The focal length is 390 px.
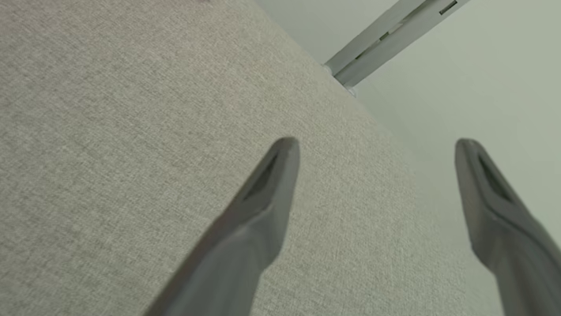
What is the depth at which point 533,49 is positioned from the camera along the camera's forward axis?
24.38 inches

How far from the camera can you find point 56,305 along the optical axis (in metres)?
0.17

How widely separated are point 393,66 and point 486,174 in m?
0.68

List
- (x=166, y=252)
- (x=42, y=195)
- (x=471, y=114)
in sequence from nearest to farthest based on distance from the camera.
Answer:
(x=42, y=195) → (x=166, y=252) → (x=471, y=114)

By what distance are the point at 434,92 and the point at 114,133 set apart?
65.2cm

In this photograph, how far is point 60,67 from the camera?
22.1 cm

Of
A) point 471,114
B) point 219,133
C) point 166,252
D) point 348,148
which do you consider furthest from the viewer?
point 471,114

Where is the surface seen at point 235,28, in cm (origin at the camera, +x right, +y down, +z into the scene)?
(-3.8, -11.4, 34.7)

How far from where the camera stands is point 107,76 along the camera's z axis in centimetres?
23.6

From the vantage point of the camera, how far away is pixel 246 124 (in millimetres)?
287

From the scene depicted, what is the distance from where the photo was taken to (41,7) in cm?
23.1

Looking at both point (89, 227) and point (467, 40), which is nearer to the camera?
point (89, 227)

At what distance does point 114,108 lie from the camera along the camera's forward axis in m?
0.23

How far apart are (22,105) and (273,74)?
0.624 ft

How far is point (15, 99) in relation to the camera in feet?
0.65

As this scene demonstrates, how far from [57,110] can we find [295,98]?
0.612 ft

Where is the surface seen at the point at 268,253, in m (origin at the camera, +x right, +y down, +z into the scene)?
(-0.002, 0.020, 0.086)

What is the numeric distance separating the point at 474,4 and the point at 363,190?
46.9 cm

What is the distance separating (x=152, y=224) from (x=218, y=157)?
0.06 meters

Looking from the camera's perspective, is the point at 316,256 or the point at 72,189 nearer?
the point at 72,189

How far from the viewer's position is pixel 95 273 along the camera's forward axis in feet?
0.61

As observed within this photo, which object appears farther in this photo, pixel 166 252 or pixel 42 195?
pixel 166 252

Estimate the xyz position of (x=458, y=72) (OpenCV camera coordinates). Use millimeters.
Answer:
(342, -166, 685)
